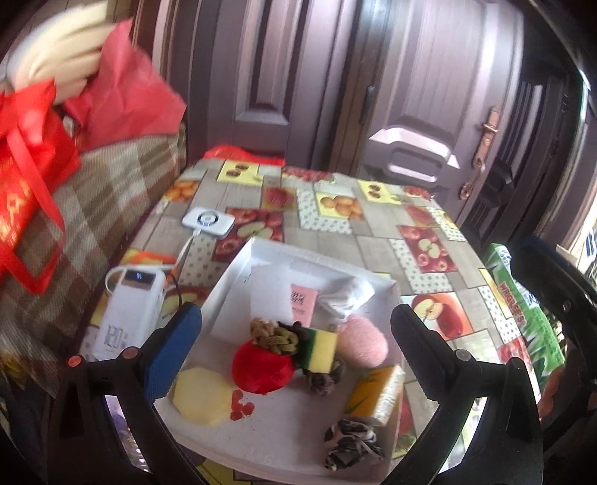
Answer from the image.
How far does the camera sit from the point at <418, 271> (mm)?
431 millimeters
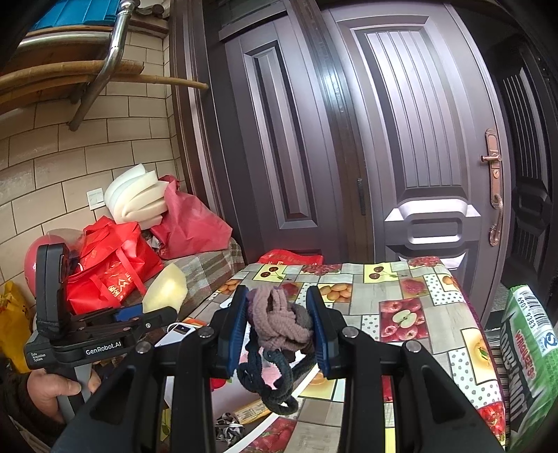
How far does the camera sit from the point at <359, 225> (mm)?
829 millimeters
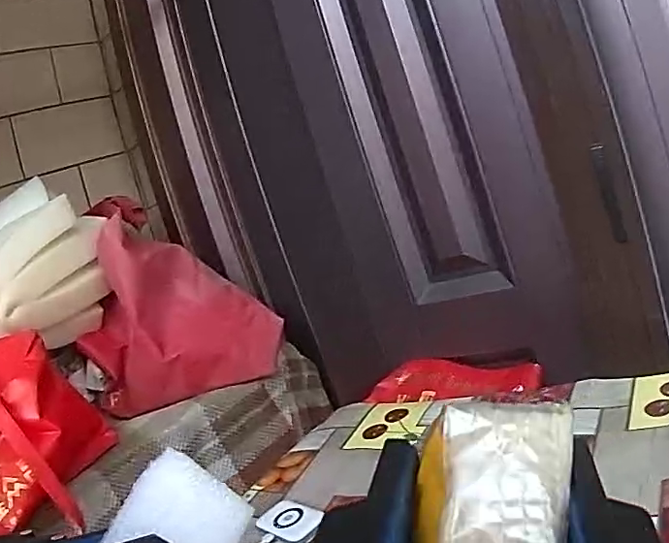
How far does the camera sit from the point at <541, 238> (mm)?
968 millimeters
